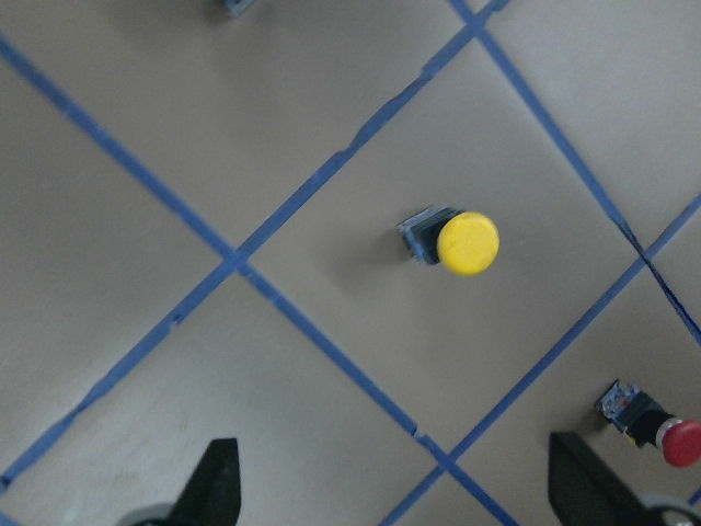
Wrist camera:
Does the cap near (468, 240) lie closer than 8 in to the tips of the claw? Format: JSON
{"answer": true}
